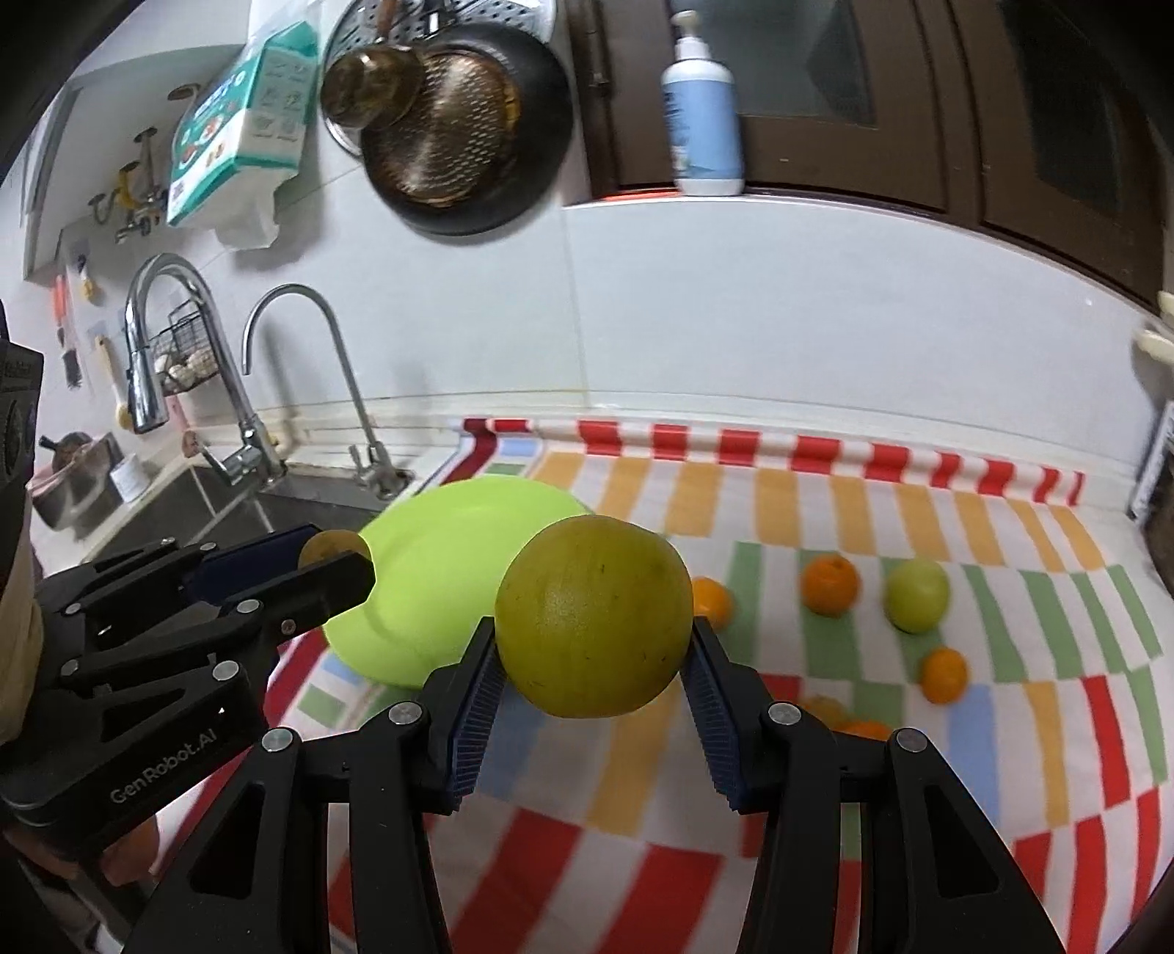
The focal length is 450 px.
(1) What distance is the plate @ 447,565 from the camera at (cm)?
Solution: 34.0 centimeters
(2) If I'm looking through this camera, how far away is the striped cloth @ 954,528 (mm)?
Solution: 305 millimeters
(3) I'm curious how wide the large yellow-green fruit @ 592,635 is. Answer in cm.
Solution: 4.5 centimeters
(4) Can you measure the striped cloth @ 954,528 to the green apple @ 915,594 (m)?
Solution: 0.147 meters
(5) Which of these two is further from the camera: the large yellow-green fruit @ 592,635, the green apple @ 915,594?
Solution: the green apple
